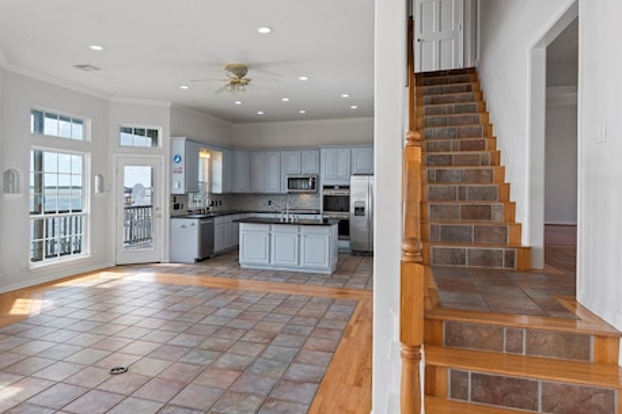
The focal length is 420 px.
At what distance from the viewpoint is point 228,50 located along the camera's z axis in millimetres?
4813

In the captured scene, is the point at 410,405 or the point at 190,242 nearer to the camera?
the point at 410,405

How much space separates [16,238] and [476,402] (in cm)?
583

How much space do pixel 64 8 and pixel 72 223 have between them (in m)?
3.95

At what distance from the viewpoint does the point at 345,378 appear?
3.29 meters

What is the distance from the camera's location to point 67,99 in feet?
20.0

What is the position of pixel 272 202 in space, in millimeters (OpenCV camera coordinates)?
(-975, -115, 10119)

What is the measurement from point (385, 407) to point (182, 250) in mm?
5853

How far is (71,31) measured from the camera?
4.05 metres

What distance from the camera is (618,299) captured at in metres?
2.30

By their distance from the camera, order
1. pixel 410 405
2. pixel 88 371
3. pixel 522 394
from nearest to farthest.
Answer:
pixel 410 405 → pixel 522 394 → pixel 88 371

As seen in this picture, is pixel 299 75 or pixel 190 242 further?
pixel 190 242

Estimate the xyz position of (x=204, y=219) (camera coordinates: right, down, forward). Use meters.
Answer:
(-2.06, 0.22, 7.82)

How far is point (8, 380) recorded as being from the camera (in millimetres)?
2954

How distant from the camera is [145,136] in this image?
745 cm

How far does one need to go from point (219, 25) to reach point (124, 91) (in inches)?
136

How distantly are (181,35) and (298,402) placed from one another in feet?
12.2

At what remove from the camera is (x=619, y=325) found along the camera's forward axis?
7.36 ft

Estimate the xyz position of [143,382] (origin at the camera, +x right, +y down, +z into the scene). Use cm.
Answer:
(-125, 129, 304)

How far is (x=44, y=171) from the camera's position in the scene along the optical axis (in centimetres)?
583

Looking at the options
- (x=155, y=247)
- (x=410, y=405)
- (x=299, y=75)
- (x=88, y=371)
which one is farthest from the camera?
(x=155, y=247)

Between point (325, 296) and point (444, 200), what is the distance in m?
2.15

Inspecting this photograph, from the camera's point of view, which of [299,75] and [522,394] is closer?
[522,394]
